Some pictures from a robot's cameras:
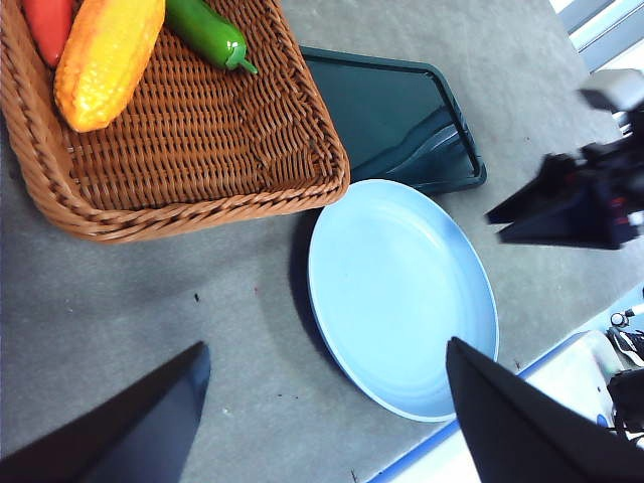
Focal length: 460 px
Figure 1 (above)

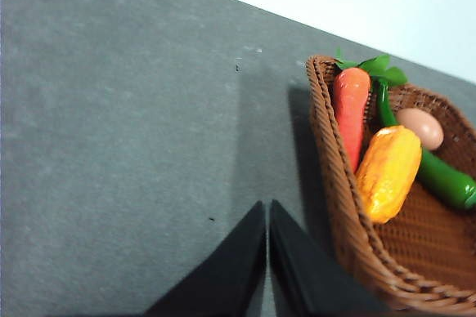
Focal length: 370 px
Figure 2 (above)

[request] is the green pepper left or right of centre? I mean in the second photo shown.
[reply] right
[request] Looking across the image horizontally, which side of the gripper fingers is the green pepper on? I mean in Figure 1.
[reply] left
